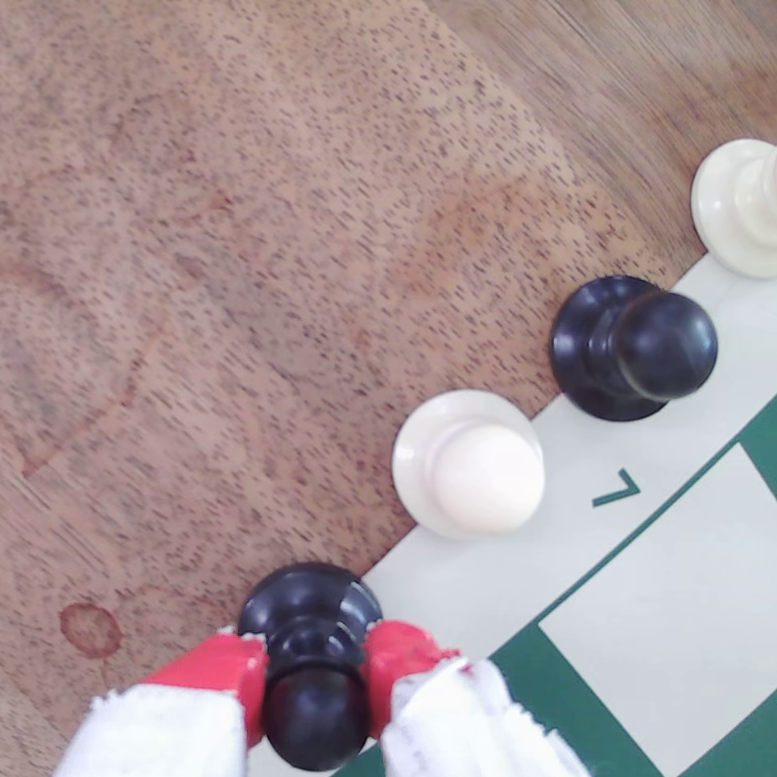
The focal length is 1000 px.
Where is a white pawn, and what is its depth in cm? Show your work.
Location: (464, 451)
Opposite edges: (460, 390), (475, 538)
Span in pixels = √((475 − 460)² + (538 − 390)²) = 149 px
Physical span ≈ 1.8 cm
Distance from the camera = focal length × physical span ÷ span in pixels = 1000 × 1.8 ÷ 149 = 12.1 cm
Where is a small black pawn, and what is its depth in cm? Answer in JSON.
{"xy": [631, 342], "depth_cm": 9.4}
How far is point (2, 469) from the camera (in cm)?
12.8
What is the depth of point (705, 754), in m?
0.130
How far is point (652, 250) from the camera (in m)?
0.118
